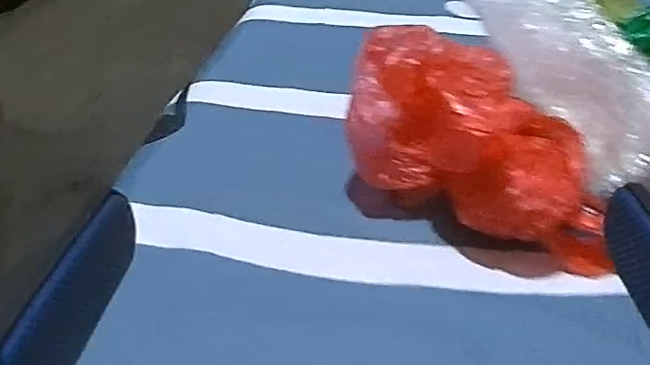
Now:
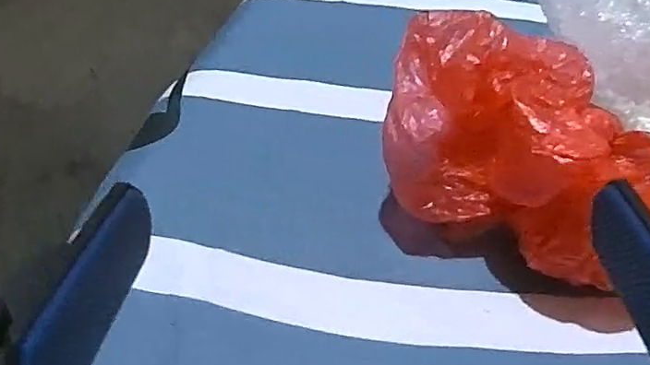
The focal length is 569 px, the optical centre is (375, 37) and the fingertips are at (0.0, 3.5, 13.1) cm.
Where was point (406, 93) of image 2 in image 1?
[363, 89]
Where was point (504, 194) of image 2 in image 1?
[439, 165]
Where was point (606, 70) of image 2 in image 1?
[528, 70]
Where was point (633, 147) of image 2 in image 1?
[547, 130]
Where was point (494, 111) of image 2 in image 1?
[431, 102]
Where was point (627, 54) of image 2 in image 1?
[548, 57]
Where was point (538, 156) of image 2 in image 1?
[460, 133]
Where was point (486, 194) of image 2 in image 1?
[426, 166]
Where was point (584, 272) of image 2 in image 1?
[506, 225]
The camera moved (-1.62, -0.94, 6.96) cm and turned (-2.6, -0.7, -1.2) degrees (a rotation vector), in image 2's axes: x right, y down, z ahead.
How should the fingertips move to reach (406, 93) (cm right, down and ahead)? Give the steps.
In image 1: (363, 89)
Lens distortion: small
Without the rotation = (363, 89) rotated by (2.6, 0.7, 1.2) degrees = (369, 63)
Shift in x = 369 - 406 = -37 px
Pixels from centre = 369 - 375 = -6 px
Depth = (focal length * move right - pixels from centre * move ahead) / shift = (569 * (-1.62) - (-6) * 6.96) / (-37) = (-921.78 - (-41.76)) / (-37) = -880.02 / (-37) = 23.8 cm
Right of the camera = (x - centre x) * depth / focal length = (406 - 375) * 23.8 / 569 = 1.3 cm
Down from the camera = (y - centre y) * depth / focal length = (93 - 37) * 23.8 / 569 = 2.3 cm
From the fingertips = (right, down, depth) - fingertips = (1.3, 2.3, 23.8) - (0.0, 3.5, 13.1) = (1.3, -1.2, 10.7) cm
Between the fingers? no
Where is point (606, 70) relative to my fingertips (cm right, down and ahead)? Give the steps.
In image 1: (528, 70)
Lens distortion: too large to triangulate
Depth ≈ 25.3 cm
Right of the camera ≈ 10.9 cm
Down from the camera ≈ 1.6 cm
From the fingertips = (right, down, depth) - fingertips = (10.9, 1.6, 25.3) - (0.0, 3.5, 13.1) = (10.9, -1.9, 12.2) cm
Between the fingers? no
